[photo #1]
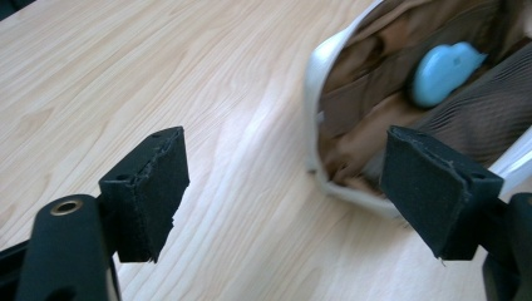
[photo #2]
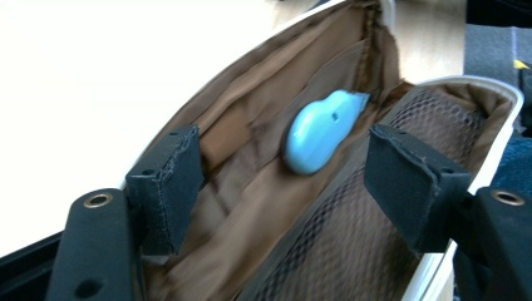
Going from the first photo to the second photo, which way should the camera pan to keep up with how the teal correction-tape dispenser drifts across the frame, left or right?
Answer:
Left.
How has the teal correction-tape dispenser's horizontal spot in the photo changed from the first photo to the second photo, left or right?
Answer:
Left.
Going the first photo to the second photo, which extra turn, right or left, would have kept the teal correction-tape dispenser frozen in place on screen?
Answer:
Left.
